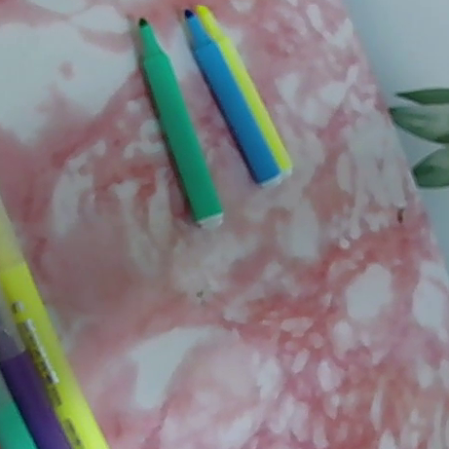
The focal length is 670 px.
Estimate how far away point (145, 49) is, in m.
0.348
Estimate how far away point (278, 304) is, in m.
0.400
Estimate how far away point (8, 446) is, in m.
0.217
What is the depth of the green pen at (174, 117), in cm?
36.9
